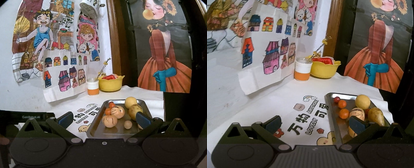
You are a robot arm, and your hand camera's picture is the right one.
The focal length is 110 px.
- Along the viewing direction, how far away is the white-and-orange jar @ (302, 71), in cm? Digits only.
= 50.6
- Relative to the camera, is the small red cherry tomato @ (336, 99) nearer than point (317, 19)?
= yes
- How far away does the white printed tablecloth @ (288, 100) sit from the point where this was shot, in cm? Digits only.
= 35.7
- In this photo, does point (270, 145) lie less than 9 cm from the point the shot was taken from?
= yes
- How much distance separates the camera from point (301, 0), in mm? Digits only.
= 379
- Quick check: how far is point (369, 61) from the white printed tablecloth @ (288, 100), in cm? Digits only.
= 80.5
